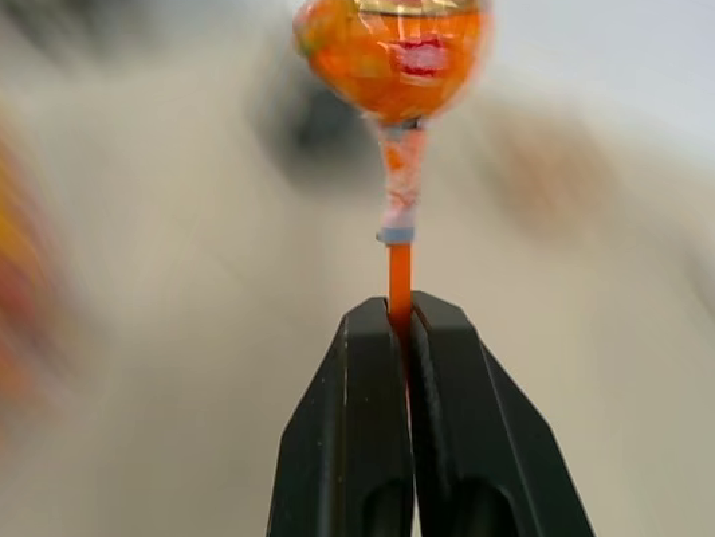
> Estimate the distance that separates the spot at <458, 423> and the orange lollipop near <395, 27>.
Straight line: 71 millimetres.
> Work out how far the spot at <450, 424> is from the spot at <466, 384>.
Estimated: 7 millimetres.
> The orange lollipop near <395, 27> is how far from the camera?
Estimated at 96 millimetres.
